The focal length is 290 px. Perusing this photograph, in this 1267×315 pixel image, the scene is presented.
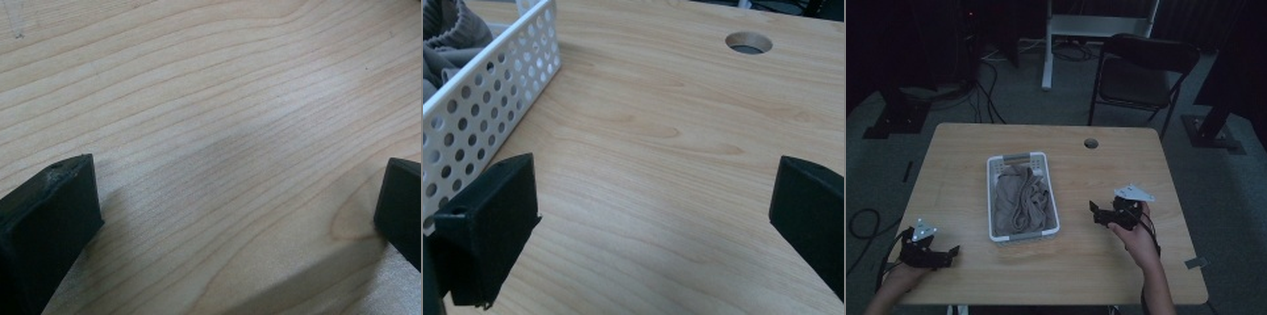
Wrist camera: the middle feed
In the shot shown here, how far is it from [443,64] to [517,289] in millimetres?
158

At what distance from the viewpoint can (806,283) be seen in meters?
0.16

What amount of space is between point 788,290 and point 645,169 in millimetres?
113

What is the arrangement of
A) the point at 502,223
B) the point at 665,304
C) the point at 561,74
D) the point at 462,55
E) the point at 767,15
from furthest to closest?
the point at 767,15, the point at 561,74, the point at 462,55, the point at 665,304, the point at 502,223

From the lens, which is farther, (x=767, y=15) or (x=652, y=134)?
(x=767, y=15)

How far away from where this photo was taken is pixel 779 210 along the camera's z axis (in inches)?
3.56

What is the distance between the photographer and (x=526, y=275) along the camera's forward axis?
0.547ft

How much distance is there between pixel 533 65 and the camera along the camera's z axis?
247 mm

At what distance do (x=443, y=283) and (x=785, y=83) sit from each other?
300 millimetres

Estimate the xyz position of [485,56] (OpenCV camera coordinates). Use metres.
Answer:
(-0.096, -0.065, 0.184)

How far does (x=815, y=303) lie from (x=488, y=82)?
0.24 meters

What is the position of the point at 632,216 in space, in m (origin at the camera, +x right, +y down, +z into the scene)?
(-0.001, 0.039, 0.190)

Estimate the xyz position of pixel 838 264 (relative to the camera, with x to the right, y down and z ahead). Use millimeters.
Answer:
(49, 26, 71)

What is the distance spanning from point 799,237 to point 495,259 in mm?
81

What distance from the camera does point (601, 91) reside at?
27.6cm

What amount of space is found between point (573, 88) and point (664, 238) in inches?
6.77

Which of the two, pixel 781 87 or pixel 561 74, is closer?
pixel 781 87

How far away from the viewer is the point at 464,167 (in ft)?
0.62

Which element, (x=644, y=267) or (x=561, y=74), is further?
(x=561, y=74)

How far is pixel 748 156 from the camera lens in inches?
8.69

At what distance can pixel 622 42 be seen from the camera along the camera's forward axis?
33.5 cm

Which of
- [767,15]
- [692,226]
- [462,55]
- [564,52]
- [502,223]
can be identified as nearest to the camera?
[502,223]

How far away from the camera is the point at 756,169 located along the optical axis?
0.21 m
